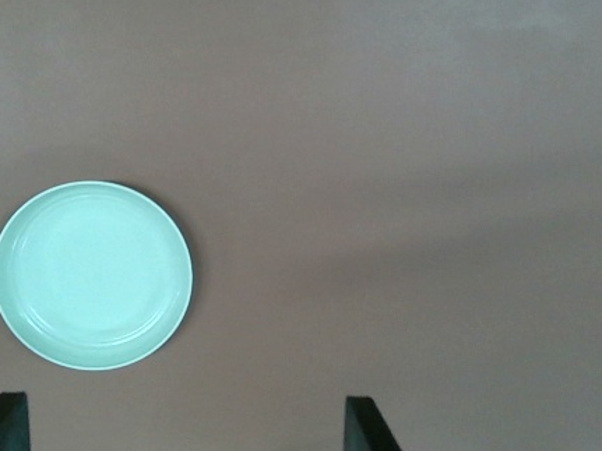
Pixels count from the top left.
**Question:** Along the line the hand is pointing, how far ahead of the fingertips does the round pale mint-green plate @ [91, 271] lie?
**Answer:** 0.396 m

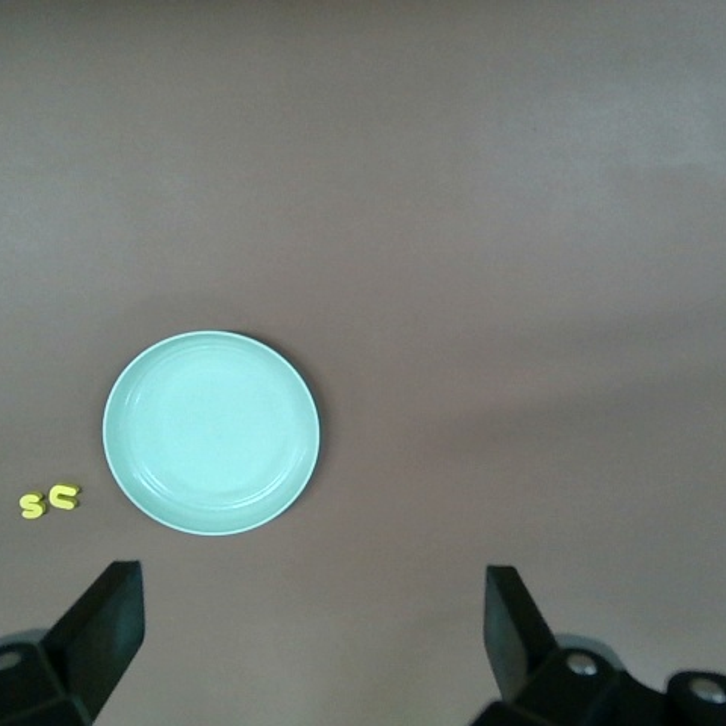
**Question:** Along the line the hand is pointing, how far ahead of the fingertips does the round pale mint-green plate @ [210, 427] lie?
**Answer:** 0.398 m

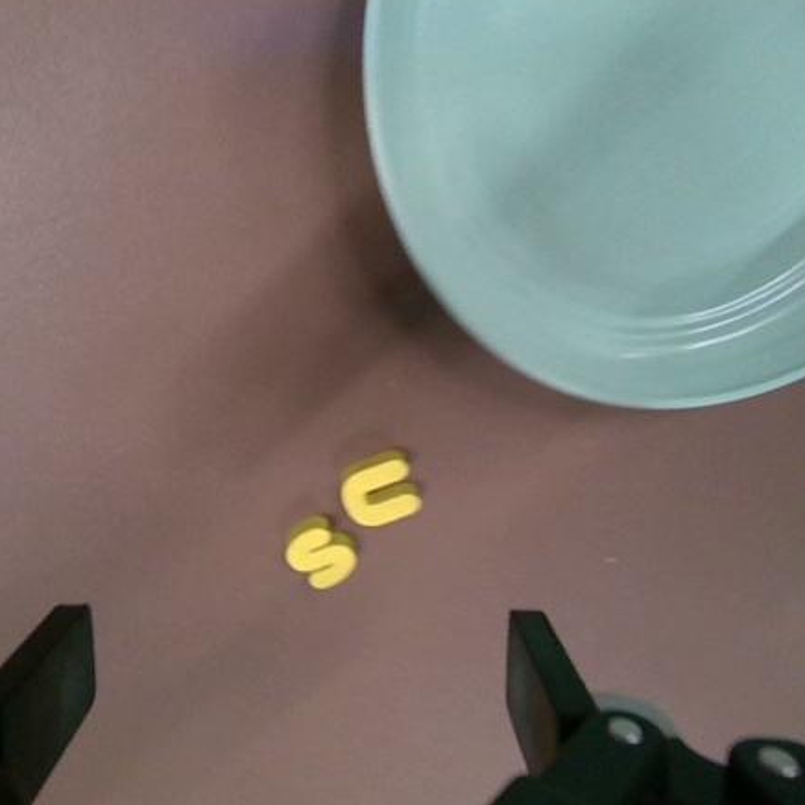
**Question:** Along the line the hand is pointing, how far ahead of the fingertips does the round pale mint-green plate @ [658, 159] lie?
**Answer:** 0.064 m

